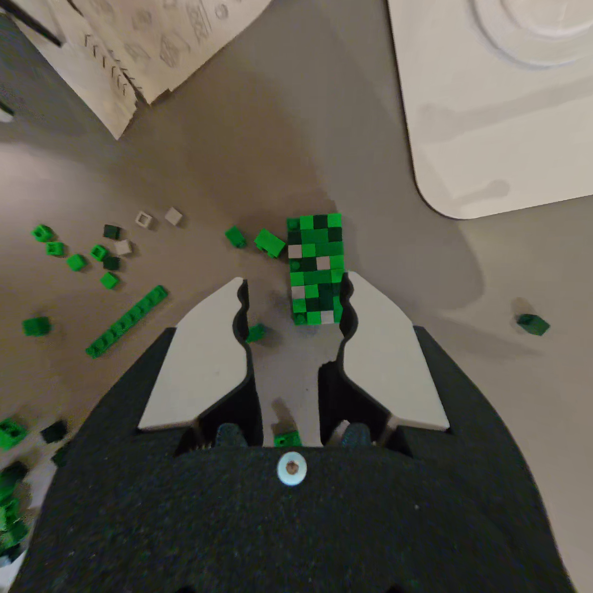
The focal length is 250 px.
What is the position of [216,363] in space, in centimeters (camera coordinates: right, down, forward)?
(-2.5, 2.1, 7.7)

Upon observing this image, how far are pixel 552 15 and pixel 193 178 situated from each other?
0.209 m

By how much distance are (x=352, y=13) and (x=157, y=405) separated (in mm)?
215

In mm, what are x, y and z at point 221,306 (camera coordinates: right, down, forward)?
(-31, 4, 102)

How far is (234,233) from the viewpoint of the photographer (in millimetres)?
146

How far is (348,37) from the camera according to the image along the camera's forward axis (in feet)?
0.468

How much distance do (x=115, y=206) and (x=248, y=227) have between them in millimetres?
84

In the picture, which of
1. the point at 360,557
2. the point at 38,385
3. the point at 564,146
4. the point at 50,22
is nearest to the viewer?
the point at 360,557

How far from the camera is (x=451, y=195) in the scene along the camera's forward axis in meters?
0.144

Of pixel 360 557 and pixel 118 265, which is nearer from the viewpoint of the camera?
pixel 360 557

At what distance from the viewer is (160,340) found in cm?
8.6

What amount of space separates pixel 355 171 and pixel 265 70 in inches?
3.09

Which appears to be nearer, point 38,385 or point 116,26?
point 116,26

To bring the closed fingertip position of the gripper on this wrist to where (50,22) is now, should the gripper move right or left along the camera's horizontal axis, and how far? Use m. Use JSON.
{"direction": "left", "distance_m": 0.092}

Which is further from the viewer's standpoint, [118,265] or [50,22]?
[118,265]

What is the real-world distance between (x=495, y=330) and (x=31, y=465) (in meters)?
0.317

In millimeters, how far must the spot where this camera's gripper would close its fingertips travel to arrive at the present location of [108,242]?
120

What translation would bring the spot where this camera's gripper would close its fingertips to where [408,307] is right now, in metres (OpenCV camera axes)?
(0.070, 0.016, 0.009)

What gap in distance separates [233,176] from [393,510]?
0.537ft

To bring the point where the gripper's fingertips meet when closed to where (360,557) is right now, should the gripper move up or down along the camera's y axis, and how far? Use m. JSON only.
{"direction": "down", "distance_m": 0.051}

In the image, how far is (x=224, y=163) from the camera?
15.1 cm

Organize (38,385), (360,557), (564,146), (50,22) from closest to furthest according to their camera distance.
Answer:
1. (360,557)
2. (50,22)
3. (564,146)
4. (38,385)

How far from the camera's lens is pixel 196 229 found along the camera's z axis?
15.4cm

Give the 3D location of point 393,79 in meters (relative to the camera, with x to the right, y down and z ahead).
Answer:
(0.056, -0.125, 0.144)

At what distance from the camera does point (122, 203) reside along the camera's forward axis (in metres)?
0.154

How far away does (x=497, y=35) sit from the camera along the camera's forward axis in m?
0.132

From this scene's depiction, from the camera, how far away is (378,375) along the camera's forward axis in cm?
7.3
